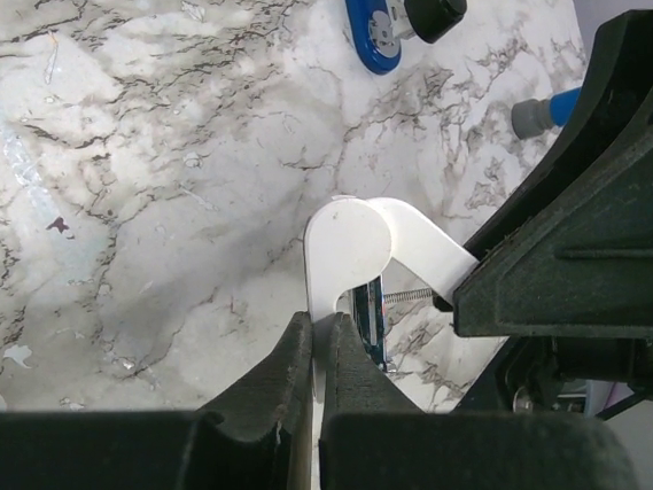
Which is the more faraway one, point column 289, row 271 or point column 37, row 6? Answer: point column 289, row 271
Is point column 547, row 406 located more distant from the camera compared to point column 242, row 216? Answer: yes
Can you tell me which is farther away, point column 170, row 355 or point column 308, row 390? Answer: point column 170, row 355
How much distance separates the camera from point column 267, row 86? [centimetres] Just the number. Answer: 25.4
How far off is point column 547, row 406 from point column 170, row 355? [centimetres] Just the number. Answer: 33.6
